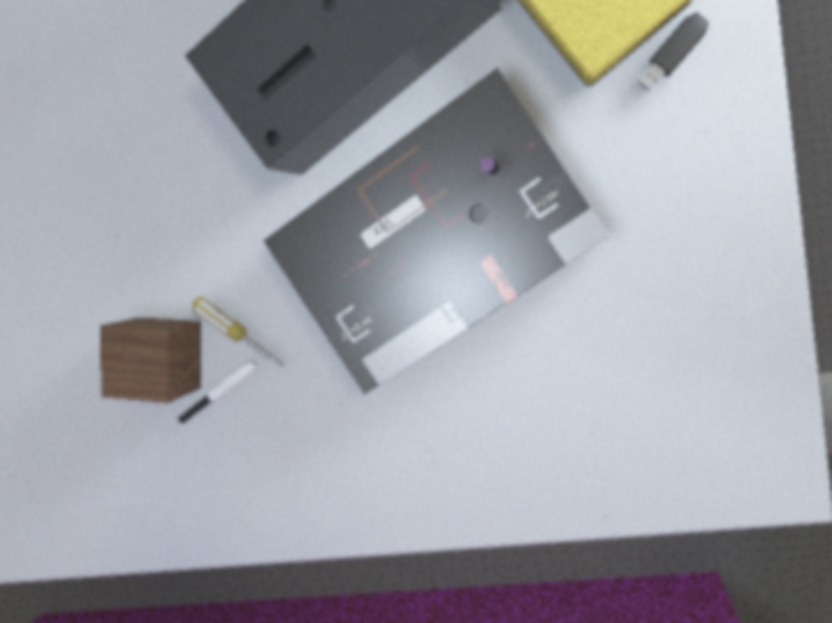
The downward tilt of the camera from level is 77°.
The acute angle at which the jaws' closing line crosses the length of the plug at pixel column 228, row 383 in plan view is 38°.
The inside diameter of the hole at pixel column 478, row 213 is 0.01 m.
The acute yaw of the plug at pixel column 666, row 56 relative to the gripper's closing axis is 51°.
